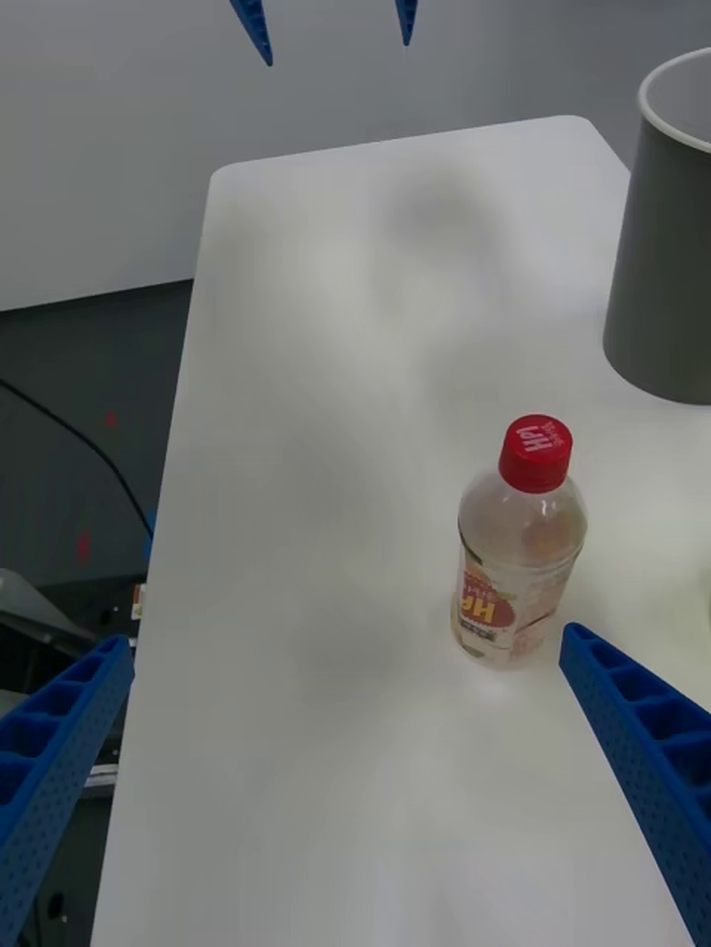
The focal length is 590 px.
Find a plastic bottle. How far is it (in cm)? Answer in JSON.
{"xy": [516, 563], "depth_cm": 29.7}
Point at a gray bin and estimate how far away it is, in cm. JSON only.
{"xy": [674, 237], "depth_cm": 43.7}
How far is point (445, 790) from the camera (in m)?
0.367
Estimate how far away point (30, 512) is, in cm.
162.1
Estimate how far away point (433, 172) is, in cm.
86.0
